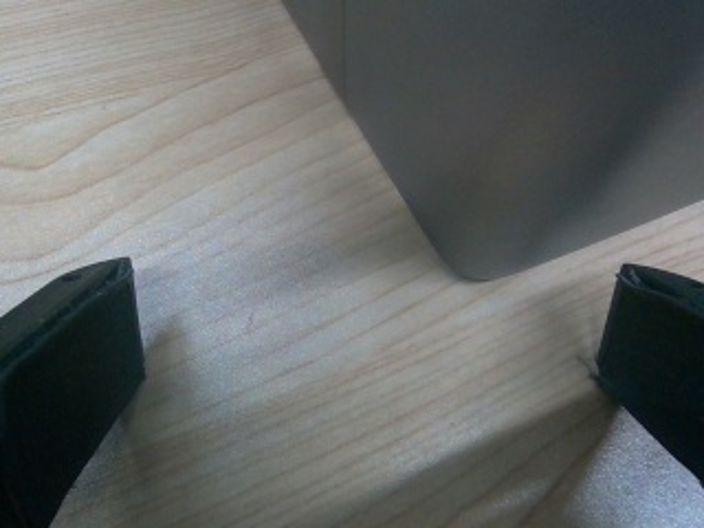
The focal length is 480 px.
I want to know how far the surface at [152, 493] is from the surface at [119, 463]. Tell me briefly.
Close to 0.008 metres.
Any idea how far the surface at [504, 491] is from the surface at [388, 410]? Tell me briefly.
Roughly 0.025 metres.
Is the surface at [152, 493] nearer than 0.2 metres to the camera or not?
Yes
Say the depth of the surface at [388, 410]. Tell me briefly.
It's 0.091 metres away.
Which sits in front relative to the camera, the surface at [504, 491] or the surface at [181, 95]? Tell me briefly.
It's the surface at [504, 491].
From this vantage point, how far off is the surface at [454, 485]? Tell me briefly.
The depth is 0.086 metres.
